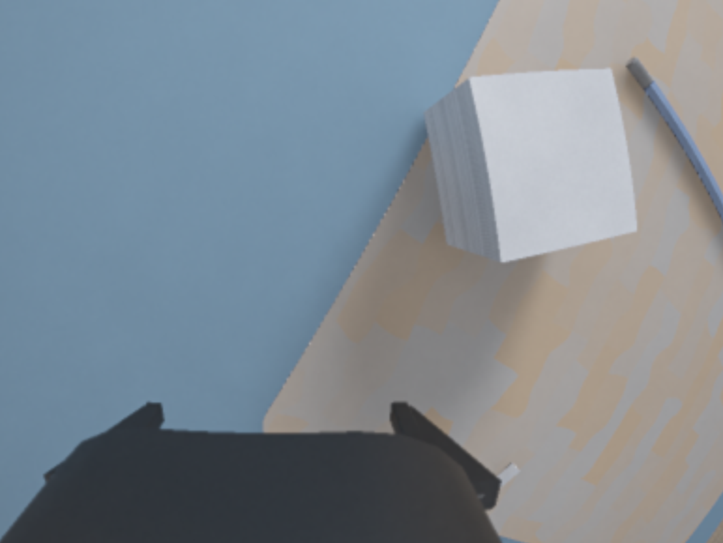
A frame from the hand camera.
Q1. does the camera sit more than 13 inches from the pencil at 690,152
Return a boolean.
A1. false

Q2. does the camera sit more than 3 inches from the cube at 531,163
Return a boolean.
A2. true

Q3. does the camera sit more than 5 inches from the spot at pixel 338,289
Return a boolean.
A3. true

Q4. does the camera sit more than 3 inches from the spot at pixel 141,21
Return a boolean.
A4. true

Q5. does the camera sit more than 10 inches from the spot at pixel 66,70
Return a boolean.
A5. false

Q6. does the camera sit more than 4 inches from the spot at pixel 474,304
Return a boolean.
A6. true

